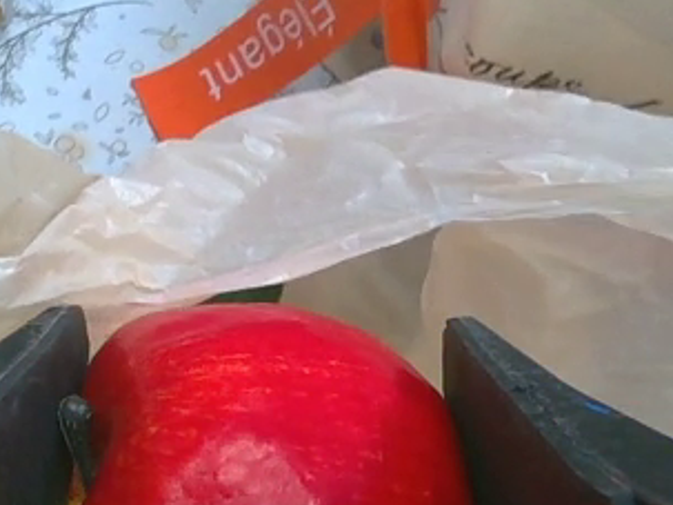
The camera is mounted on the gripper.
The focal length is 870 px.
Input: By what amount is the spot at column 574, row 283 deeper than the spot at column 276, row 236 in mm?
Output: Approximately 53 mm
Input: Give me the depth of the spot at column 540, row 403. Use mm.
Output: Approximately 105 mm
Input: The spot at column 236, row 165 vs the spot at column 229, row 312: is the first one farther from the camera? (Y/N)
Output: Y
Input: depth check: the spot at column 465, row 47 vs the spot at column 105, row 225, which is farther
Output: The spot at column 465, row 47
